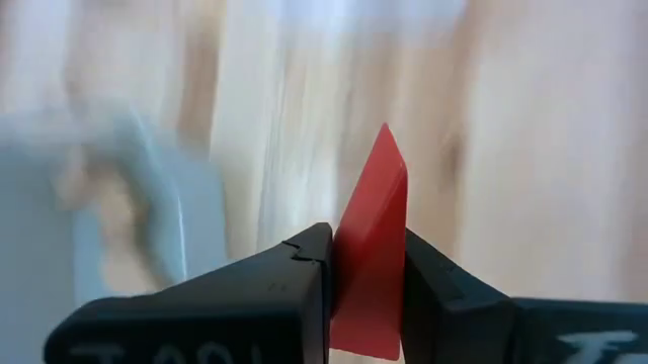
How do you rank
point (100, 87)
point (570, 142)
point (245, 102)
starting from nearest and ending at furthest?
point (570, 142)
point (245, 102)
point (100, 87)

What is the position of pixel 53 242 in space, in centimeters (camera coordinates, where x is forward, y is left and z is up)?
(23.9, 20.2, -4.2)

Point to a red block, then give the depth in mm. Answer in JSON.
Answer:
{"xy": [370, 243], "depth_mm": 81}

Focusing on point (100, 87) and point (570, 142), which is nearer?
point (570, 142)

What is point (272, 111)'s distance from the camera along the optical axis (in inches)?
8.92

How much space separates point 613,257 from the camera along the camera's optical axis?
0.18m

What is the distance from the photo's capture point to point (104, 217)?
0.799 feet

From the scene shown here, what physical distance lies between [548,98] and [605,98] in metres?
0.03

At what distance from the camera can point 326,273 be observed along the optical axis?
0.264ft

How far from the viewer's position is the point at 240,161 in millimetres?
229

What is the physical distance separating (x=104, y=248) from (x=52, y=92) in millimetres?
136

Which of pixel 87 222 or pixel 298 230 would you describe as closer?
pixel 298 230

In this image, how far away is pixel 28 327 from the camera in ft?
0.71

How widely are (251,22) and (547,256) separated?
246 millimetres

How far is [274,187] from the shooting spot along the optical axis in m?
0.22

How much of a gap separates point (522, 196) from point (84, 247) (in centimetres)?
30.6

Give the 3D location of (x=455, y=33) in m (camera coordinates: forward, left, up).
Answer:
(0.207, -0.081, 0.097)

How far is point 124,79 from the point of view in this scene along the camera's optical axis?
0.25 m
